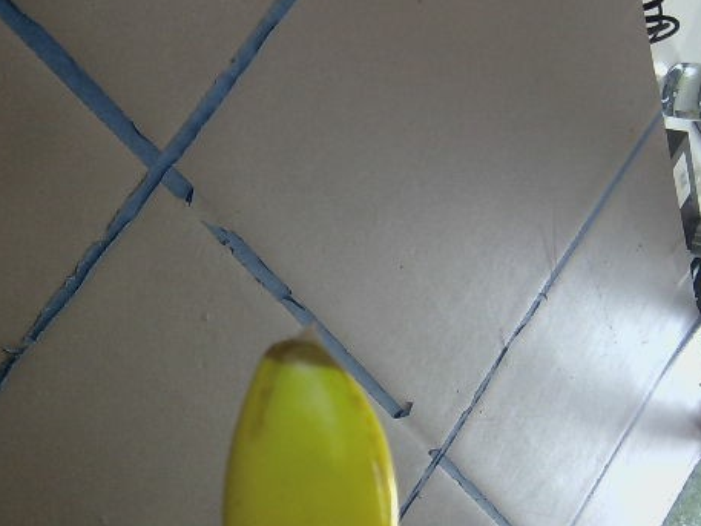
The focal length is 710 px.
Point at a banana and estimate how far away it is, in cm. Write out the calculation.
Position in the image: (309, 509)
Opposite edges: (224, 506), (396, 506)
Span in the image = 396 - 224 = 172 px
Actual span ≈ 3.9 cm
Depth = focal length * actual span / span in the image = 710 * 3.9 / 172 = 16.1 cm
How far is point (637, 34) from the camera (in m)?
0.604
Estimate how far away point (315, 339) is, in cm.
46.1
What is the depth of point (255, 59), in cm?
36.0
